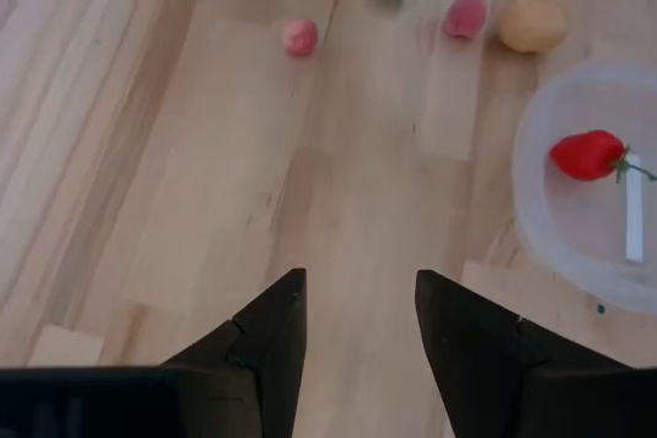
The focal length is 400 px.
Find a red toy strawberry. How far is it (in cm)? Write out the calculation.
Position in the image: (589, 152)
Endpoints: (603, 176), (605, 130)
Size in the image = √((605 - 603)² + (176 - 130)²) = 46 px
True size ≈ 3.3 cm
Depth = focal length · true size / size in the image = 400 · 3.3 / 46 = 28.7 cm
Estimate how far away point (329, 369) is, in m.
0.265
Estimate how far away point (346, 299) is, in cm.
27.8
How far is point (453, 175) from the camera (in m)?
0.309
